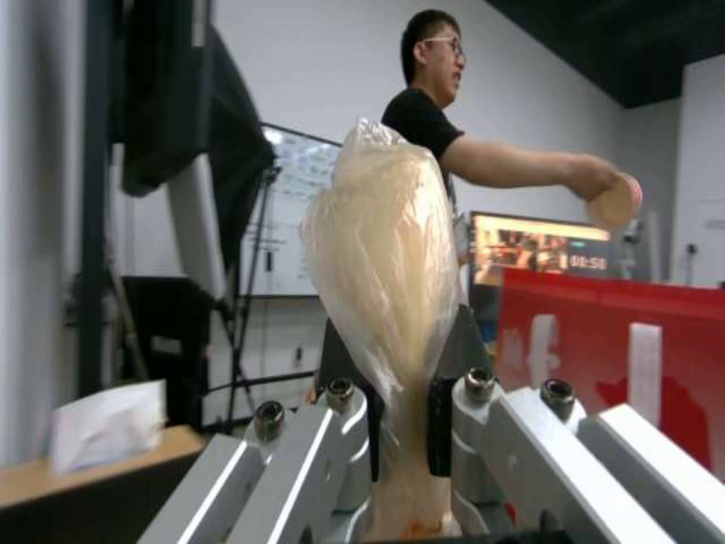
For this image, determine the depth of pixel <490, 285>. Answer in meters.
Around 1.64 m.

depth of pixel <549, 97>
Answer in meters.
The depth is 4.52 m.

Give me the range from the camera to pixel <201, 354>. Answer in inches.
Around 77 in.

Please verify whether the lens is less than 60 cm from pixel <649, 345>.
Yes

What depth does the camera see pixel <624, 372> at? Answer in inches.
16 in, roughly.

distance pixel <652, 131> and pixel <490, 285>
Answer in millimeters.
5339 mm

